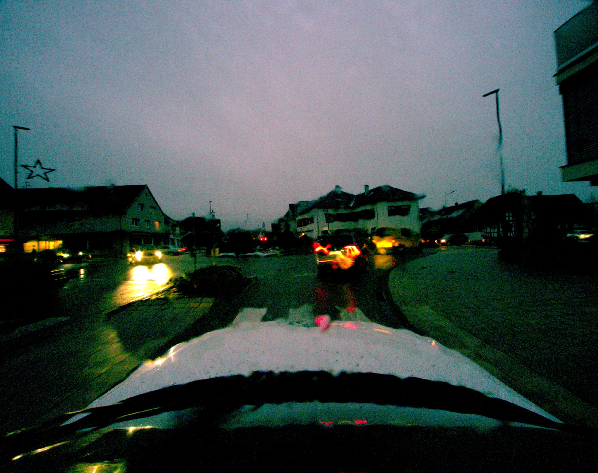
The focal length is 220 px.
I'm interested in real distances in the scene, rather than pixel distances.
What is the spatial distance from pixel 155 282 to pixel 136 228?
37.8m

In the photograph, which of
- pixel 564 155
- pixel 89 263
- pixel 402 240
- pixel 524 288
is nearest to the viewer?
pixel 524 288

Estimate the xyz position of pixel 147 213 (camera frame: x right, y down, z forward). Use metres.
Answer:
(-28.67, -3.98, 41.22)

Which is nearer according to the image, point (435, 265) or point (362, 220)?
point (435, 265)

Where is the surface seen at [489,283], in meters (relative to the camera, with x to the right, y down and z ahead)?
(4.65, 1.19, 5.59)

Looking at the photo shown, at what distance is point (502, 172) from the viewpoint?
441 inches

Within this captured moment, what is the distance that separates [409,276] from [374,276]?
134cm

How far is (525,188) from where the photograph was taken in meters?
9.90

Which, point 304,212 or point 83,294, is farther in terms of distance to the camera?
point 304,212

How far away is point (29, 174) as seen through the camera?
12815 millimetres

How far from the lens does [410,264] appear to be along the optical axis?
9.49 m

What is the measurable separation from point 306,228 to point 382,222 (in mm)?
16960

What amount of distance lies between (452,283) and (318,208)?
36.8 meters

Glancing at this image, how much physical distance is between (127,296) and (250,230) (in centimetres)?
1418

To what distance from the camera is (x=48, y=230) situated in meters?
34.9

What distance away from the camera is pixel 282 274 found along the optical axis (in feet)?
29.3

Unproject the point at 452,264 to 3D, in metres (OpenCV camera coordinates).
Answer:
(5.93, 1.14, 8.87)

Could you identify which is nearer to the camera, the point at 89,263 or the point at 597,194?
the point at 597,194

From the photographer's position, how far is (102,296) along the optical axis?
21.0 feet

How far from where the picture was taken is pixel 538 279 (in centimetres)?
569

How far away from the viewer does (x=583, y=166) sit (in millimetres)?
6856

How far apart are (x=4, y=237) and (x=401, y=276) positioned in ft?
109

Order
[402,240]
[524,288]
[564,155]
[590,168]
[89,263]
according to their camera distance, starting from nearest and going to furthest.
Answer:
[524,288], [590,168], [564,155], [402,240], [89,263]
